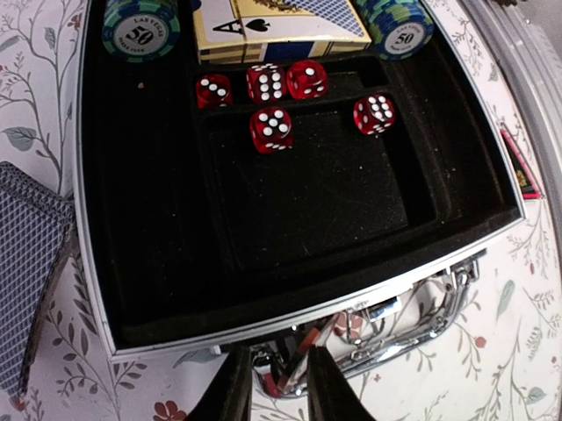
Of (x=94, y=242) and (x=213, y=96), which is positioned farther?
(x=213, y=96)

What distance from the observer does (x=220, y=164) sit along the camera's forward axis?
0.131 m

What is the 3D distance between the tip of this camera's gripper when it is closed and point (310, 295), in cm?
2.5

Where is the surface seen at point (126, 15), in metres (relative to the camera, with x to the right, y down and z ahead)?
(-0.069, -0.087, 0.105)

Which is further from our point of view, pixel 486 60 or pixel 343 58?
pixel 486 60

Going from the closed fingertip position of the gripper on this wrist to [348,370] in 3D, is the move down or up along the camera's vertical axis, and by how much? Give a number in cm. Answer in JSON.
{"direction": "down", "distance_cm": 2.6}

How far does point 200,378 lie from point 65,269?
8.2 cm

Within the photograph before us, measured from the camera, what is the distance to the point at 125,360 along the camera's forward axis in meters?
0.085

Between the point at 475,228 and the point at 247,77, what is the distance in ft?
0.408

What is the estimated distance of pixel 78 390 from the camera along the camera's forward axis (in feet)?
0.343

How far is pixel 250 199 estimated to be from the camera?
0.129 metres

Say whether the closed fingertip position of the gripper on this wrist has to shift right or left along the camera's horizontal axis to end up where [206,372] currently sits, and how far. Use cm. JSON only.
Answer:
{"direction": "left", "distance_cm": 3.3}

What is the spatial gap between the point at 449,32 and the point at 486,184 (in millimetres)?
143

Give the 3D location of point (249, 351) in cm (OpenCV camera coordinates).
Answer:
(-0.9, 4.7, 8.9)

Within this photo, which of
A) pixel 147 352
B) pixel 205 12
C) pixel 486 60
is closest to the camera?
pixel 147 352

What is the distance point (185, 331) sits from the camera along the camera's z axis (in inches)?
3.47

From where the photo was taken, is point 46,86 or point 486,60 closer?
point 46,86

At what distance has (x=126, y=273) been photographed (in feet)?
0.330

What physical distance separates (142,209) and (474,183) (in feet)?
0.544

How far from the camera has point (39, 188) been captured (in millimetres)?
110

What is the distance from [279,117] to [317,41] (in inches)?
1.92

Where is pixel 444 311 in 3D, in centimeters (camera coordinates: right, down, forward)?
(8.3, 5.3, 12.8)

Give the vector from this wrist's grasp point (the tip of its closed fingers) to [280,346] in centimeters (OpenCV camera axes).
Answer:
(0.0, -0.1, 0.8)

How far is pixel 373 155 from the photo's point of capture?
5.66 inches

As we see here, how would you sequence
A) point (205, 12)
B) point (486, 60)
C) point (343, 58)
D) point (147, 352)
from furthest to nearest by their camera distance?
point (486, 60)
point (343, 58)
point (205, 12)
point (147, 352)

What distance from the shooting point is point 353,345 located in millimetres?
129

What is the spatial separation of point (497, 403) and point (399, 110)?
0.198m
